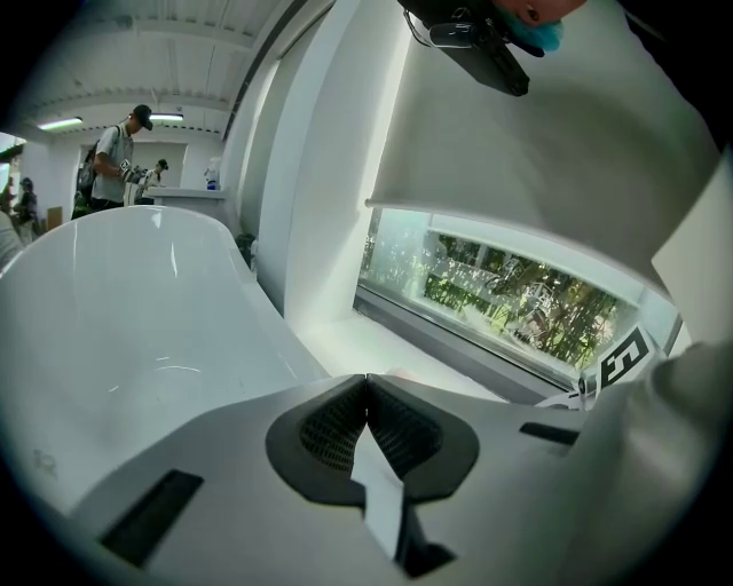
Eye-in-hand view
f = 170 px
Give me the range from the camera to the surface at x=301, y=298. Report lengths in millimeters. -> That's 341 mm.
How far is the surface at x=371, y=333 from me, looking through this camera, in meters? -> I'd estimate 0.428 m.
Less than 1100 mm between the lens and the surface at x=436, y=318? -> Yes.
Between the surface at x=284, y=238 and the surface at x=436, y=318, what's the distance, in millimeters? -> 438 mm
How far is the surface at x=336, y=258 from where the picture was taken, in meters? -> Maybe 0.375 m.
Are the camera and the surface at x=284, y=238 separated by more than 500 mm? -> No.
